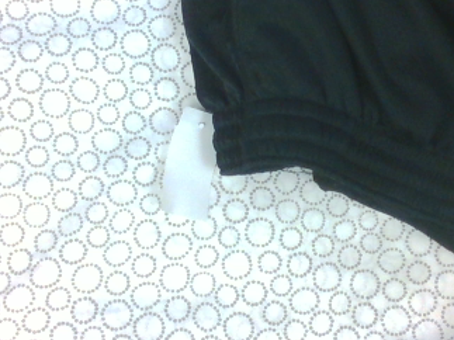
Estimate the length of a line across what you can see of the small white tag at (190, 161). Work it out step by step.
Physical size ≈ 6.0 cm
Opposite edges: (182, 215), (198, 110)
Size in pixels = √((198 - 182)² + (215 - 110)²) = 106 px
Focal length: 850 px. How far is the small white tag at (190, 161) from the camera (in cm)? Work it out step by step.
Depth = focal length · physical size / size in pixels = 850 · 6.0 / 106 = 48.1 cm
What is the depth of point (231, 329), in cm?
48.4
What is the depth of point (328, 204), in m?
0.487
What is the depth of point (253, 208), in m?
0.486
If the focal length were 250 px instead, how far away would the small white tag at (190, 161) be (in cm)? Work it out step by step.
Depth = focal length · physical size / size in pixels = 250 · 6.0 / 106 = 14.2 cm
